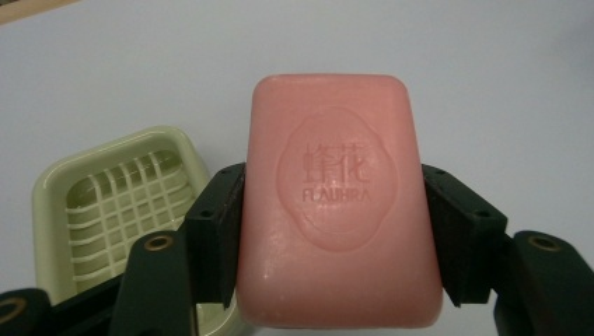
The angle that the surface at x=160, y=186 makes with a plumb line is 89 deg.
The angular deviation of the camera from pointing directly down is 29 deg.
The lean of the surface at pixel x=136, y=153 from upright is 22 deg.
